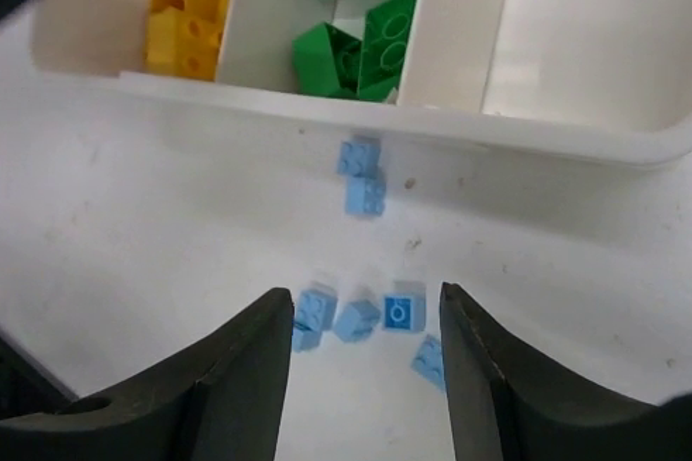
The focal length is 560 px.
- Give me the width of the small light blue plastic brick near column 355, row 324, please. Give it in meters. Number only.
= 0.021
- Can you estimate how far the white three-compartment plastic tray near column 581, row 21 is from the small light blue plastic brick near column 355, row 324 in meters? Number only.
= 0.153
